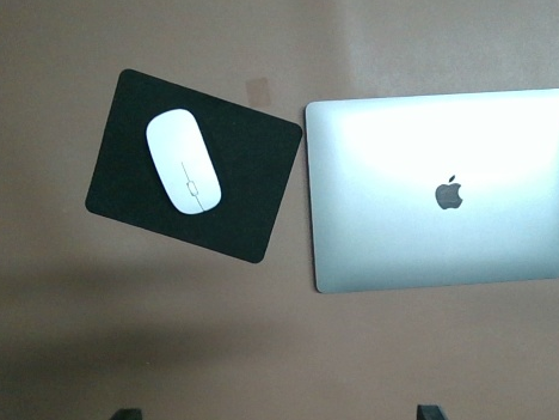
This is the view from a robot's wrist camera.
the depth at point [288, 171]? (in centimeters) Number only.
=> 51.7
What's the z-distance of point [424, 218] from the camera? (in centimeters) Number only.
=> 50.7
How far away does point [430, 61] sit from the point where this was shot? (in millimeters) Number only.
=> 501
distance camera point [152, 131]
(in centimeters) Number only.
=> 50.4
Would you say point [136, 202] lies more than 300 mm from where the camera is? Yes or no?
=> Yes
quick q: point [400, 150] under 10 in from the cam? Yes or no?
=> No
